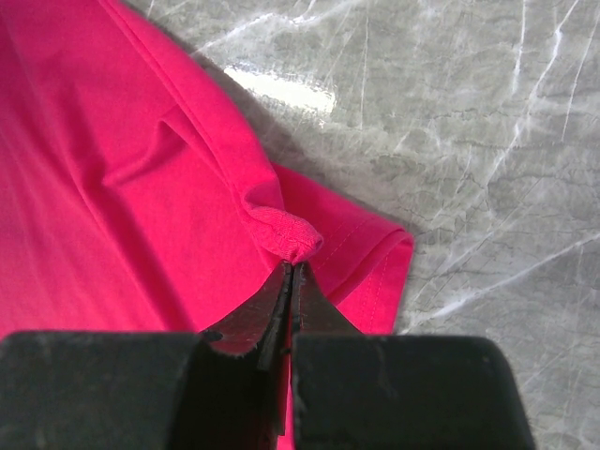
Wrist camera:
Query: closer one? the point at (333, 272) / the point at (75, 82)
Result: I'd say the point at (333, 272).
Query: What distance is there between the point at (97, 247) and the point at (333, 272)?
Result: That's roughly 18.9 cm.
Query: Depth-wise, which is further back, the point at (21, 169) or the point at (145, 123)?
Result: The point at (21, 169) sits farther back.
